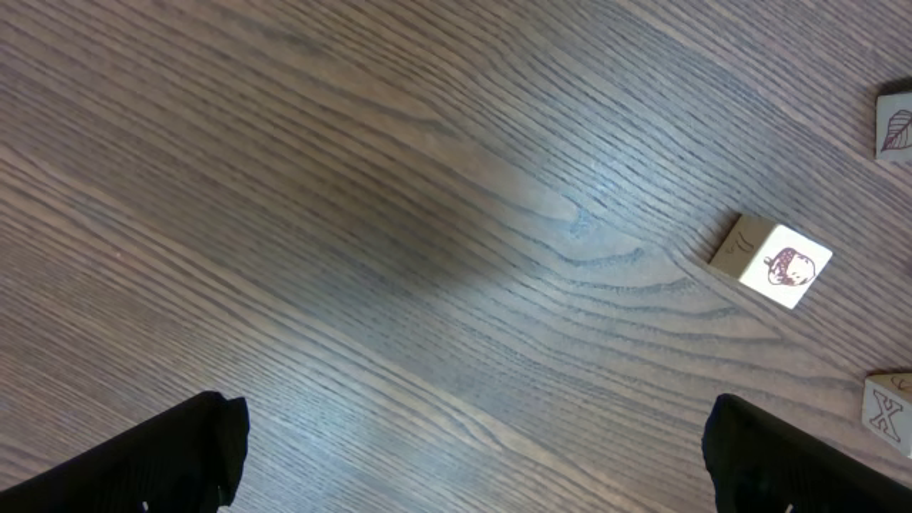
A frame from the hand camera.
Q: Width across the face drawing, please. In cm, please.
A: Roughly 2.0 cm.
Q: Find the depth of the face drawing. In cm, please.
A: It's 20.6 cm away.
